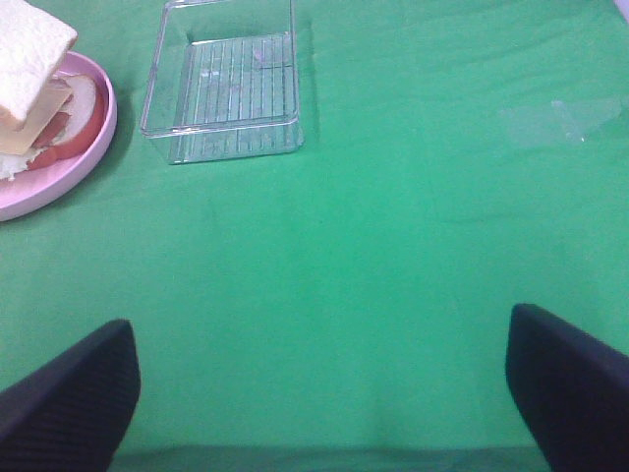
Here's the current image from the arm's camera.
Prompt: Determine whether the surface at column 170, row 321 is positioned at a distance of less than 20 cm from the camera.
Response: no

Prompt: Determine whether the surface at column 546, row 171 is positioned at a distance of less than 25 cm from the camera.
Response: no

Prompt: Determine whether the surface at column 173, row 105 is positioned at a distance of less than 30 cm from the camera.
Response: no

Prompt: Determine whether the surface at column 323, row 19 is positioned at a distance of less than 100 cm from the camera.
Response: yes

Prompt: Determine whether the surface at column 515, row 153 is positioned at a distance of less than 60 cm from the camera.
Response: yes

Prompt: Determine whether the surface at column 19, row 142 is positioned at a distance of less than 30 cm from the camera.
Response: no

